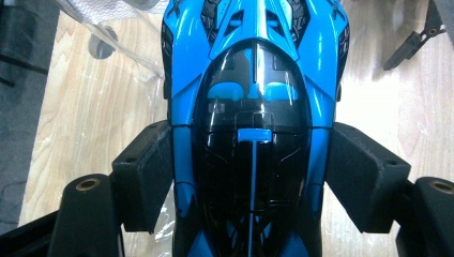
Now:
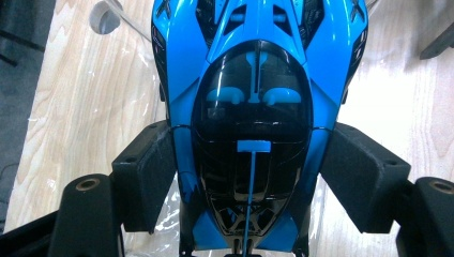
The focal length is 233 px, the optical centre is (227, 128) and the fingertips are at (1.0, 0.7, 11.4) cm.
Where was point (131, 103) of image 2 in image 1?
[129, 121]
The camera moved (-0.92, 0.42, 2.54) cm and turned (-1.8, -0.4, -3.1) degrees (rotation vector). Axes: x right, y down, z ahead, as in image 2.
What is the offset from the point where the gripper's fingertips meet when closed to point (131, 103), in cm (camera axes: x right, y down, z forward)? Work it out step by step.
In image 1: (129, 121)
Lens distortion: small
With the camera's turn undone = (129, 121) rotated by (1.8, 0.4, 3.1) degrees = (131, 108)
Shift in y = 108 − 103 = 5 px, too small to triangulate
Depth ≈ 28.4 cm
Right of the camera = (x − centre x) × depth / focal length = (131 − 227) × 28.4 / 233 = -11.7 cm
Down from the camera = (y − centre y) × depth / focal length = (103 − 128) × 28.4 / 233 = -3.0 cm
Offset = (right, down, depth) − fingertips = (-11.7, -3.0, 28.4) − (1.0, 0.7, 11.4) = (-12.7, -3.7, 17.0) cm
Between the fingers? no
